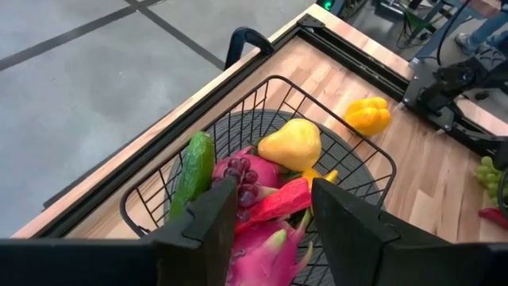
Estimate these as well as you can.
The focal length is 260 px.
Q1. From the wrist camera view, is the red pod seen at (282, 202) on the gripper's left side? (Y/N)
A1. N

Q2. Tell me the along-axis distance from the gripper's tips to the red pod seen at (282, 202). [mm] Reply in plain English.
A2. Looking down the gripper's axis, the fingertips are behind the red pod seen at (282, 202) by 165 mm.

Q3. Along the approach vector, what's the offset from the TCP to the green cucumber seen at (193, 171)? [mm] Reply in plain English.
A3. Ignoring sideways offset, the green cucumber seen at (193, 171) is ahead of the fingertips along the approach axis by 163 mm.

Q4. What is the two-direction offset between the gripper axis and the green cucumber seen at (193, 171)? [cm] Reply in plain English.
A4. To line the gripper up with the green cucumber seen at (193, 171) in its own frame, it should move 8.1 cm to the left and 7.1 cm down.

